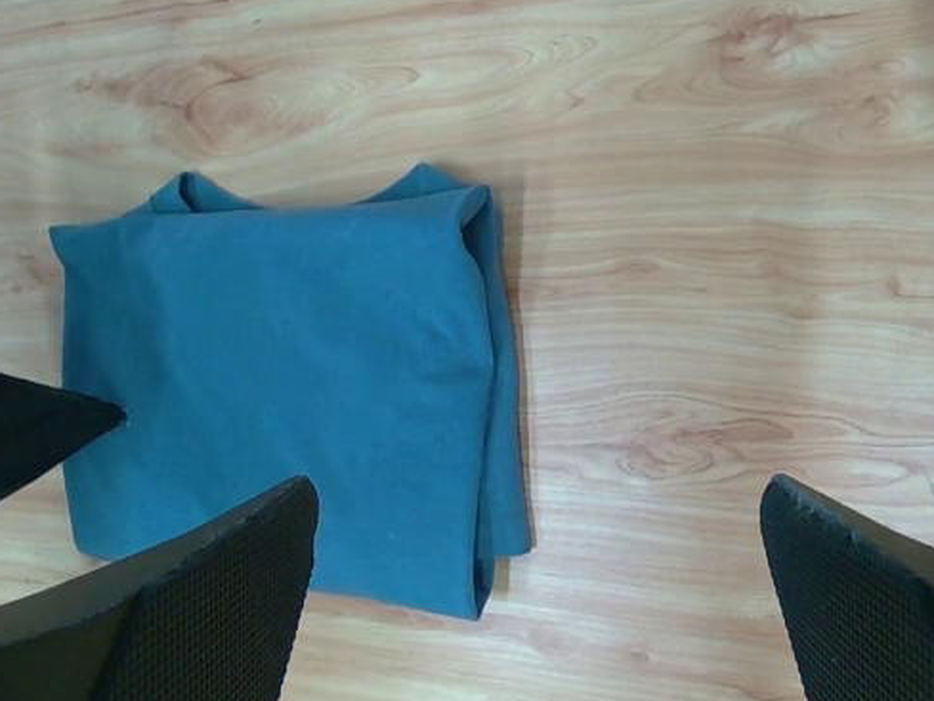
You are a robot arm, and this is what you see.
How far should the hand move laterally to line up with the blue cloth at (331, 344)? Tell me briefly.
Something like 4.2 in to the left.
How far ahead, along the approach direction, is the blue cloth at (331, 344) from the gripper fingers? Tell me briefly.
7.2 in ahead.
